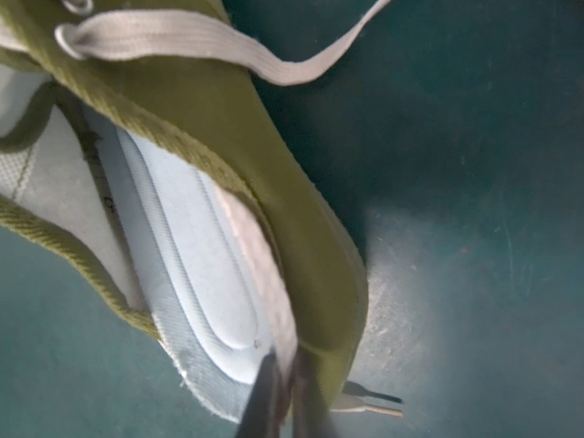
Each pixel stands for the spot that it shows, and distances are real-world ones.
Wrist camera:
- How far is pixel (317, 398) to pixel (344, 359)?
- Around 3.0 cm, point to point.
- how far apart pixel (444, 144) and pixel (27, 225)
- The distance is about 16.1 cm.
- How distant is pixel (439, 155) from pixel (321, 171)?
- Just about 5.2 cm.
- which is nearer, pixel (444, 144) or pixel (27, 225)
- Looks like pixel (27, 225).
- I need to know: is pixel (439, 155) nearer the camera than pixel (216, 353) is? Answer yes or no.
- No.
- Quick one: depth of pixel (317, 398)?
- Pixel (317, 398) sits about 8.1 cm away.
- Which one is closer to the lens, pixel (321, 171) or pixel (344, 359), in this image?
- pixel (344, 359)
